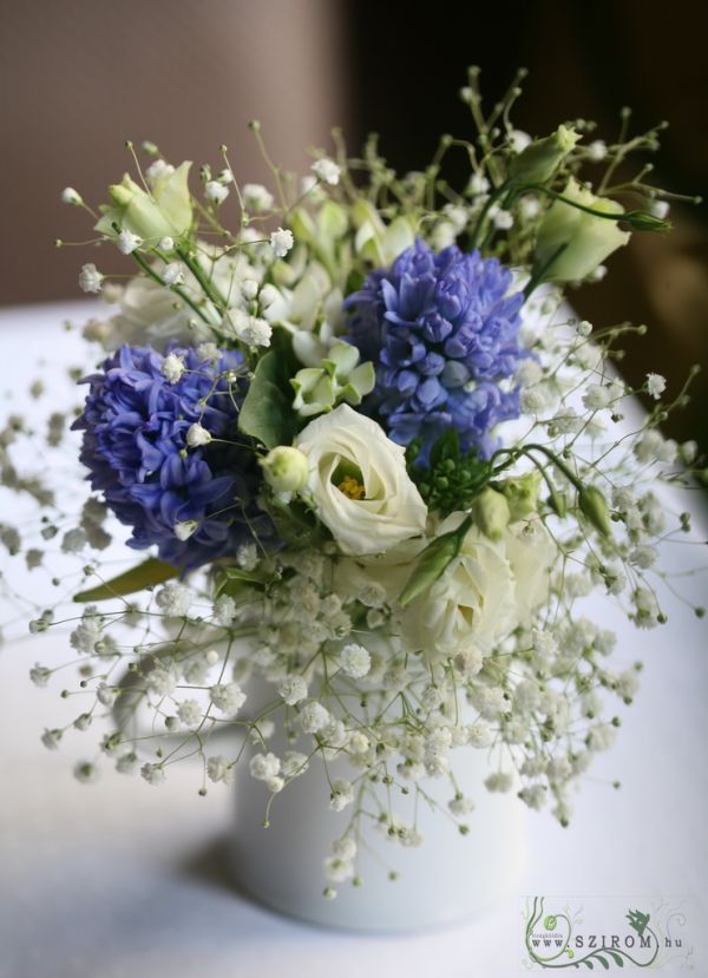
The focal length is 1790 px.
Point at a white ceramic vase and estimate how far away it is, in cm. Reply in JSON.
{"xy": [418, 870], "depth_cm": 66.0}
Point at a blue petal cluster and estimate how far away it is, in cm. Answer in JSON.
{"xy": [163, 454], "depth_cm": 59.1}
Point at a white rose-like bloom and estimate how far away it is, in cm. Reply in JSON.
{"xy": [360, 483], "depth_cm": 60.6}
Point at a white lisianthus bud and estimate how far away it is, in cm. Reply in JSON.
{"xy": [577, 235], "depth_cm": 63.1}
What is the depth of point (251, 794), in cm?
68.3
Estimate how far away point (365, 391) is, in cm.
60.5
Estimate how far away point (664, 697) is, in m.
0.801
